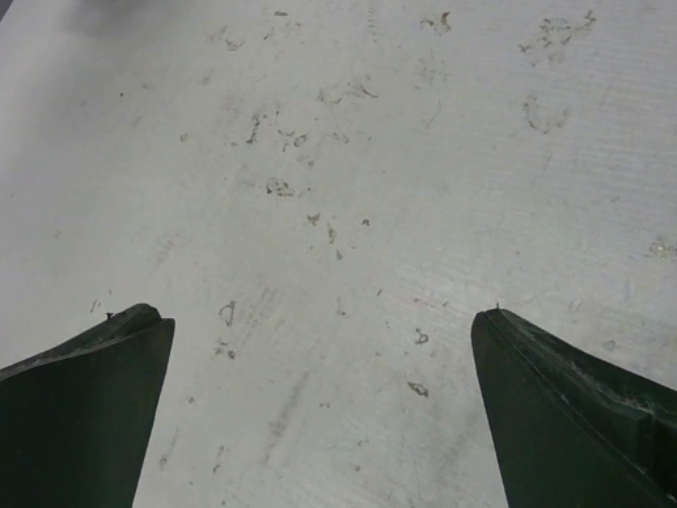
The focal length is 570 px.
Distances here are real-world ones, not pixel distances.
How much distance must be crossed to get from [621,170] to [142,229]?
291 millimetres

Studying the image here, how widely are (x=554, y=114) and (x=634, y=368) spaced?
0.125 m

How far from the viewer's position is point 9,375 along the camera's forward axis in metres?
0.092

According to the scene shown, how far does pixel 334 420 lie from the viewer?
0.274 m

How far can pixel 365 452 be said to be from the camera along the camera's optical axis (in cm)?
26.1

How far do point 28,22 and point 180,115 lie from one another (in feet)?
0.970

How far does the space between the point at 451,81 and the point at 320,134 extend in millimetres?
82

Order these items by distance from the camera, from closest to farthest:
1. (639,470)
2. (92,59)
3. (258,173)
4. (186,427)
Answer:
(639,470), (186,427), (258,173), (92,59)

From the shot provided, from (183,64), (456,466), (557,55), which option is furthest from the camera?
(183,64)

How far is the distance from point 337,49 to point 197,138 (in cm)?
11.4

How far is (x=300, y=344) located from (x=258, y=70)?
0.197 m

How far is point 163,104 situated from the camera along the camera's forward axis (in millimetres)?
421

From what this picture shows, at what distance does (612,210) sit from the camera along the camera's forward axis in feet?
0.815

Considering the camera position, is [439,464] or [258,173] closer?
[439,464]

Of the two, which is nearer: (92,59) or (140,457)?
(140,457)

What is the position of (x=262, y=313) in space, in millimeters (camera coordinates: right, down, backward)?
(-42, 33, -315)

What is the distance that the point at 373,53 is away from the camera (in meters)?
0.343

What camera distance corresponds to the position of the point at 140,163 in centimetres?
41.0

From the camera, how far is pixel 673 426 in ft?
0.233

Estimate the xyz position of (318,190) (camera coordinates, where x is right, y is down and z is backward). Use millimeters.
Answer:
(-11, -36, -327)

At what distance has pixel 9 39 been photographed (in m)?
0.576

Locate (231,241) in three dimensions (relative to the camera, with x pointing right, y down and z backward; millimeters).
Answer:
(-65, -8, -344)

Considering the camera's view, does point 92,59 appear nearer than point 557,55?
No
